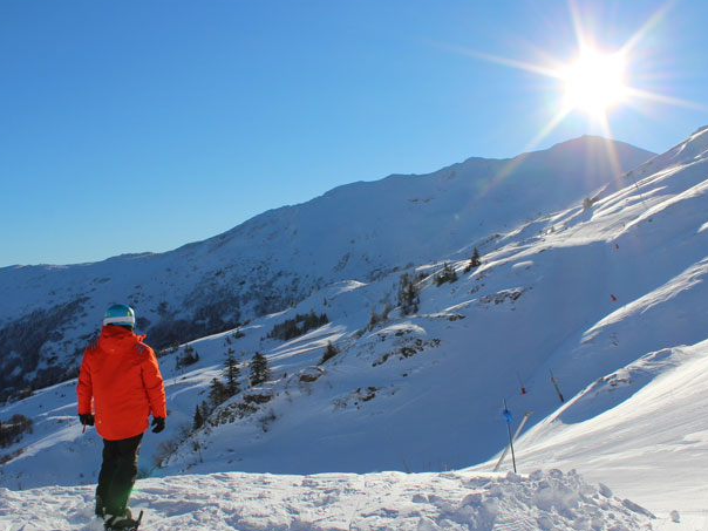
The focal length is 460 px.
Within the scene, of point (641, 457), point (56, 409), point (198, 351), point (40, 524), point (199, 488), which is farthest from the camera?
point (198, 351)

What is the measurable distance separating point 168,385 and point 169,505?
2970 centimetres

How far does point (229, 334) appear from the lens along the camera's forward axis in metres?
51.3

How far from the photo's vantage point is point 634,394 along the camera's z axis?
36.6ft

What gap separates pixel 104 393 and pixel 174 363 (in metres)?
43.2

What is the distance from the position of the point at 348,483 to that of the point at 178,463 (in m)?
11.4

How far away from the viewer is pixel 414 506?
4.60 m

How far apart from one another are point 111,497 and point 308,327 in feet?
135

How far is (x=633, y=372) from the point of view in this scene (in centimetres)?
1221

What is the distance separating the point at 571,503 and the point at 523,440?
862cm

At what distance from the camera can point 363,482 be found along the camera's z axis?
19.4 ft

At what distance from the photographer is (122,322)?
16.1ft

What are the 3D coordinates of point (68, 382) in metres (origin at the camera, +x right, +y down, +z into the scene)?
(-28.03, 11.62, 46.64)

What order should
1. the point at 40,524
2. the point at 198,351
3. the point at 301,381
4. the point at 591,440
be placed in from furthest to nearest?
the point at 198,351
the point at 301,381
the point at 591,440
the point at 40,524

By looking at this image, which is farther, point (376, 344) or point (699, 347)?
point (376, 344)

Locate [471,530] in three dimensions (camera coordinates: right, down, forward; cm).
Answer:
(103, 231, 393)

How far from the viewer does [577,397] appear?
41.1 feet

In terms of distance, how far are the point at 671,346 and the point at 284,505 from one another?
13.6 metres

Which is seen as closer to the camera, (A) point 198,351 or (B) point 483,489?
(B) point 483,489

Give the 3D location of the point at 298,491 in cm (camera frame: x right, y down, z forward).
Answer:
(-69, 283, 575)

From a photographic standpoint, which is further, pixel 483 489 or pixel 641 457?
pixel 641 457

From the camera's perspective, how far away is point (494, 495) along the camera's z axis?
4.43 metres

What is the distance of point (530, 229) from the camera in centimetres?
5060
